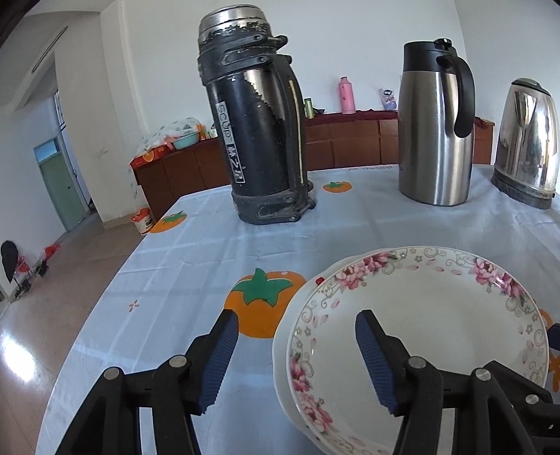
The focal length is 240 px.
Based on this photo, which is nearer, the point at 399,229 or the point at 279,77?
the point at 279,77

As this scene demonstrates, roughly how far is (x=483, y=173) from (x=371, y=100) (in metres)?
1.95

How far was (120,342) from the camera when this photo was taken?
208 mm

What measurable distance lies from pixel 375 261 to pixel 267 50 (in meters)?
0.28

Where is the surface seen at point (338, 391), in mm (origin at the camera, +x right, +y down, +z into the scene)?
(35, 102, 122)

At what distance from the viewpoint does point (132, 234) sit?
2.65 m

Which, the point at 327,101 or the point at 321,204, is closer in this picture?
the point at 321,204

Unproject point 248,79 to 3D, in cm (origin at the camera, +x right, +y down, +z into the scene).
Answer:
(-4.2, -18.5, 25.8)

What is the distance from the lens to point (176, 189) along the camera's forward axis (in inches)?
89.12

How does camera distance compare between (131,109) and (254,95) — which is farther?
(131,109)

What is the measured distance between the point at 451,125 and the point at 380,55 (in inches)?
86.75

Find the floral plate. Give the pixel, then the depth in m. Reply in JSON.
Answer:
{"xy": [430, 318], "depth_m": 0.156}

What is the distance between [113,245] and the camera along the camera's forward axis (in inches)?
99.43

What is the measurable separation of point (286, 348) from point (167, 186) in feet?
8.09

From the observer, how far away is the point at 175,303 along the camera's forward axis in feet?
0.82

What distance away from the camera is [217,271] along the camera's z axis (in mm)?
286

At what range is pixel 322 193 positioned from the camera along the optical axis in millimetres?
419

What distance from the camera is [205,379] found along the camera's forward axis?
0.07m
